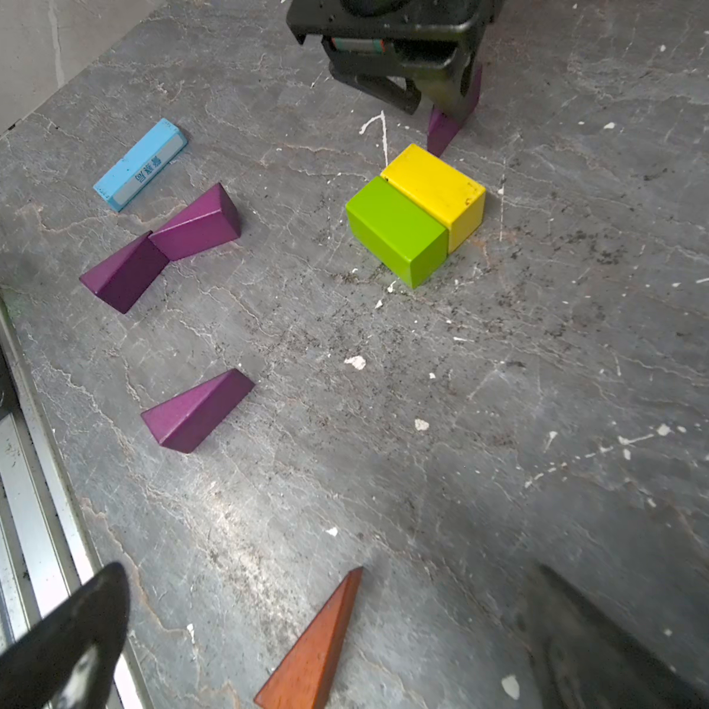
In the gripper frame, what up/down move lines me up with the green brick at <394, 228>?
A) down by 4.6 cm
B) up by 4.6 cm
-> B) up by 4.6 cm
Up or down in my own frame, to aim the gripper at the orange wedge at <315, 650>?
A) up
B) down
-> B) down
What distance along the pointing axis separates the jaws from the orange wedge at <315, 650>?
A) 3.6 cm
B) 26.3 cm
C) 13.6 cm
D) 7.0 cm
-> A) 3.6 cm
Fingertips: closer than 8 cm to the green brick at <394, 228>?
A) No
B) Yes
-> A) No
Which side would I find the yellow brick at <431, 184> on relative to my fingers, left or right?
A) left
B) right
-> B) right
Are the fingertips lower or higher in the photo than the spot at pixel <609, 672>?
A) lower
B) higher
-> B) higher
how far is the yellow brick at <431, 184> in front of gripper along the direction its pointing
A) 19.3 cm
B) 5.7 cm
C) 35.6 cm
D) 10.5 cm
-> A) 19.3 cm
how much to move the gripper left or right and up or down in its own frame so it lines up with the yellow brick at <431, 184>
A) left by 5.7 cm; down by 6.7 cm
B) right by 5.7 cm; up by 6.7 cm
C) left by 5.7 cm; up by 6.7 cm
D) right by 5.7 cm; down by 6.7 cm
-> B) right by 5.7 cm; up by 6.7 cm
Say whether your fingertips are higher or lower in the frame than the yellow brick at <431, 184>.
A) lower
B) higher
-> A) lower
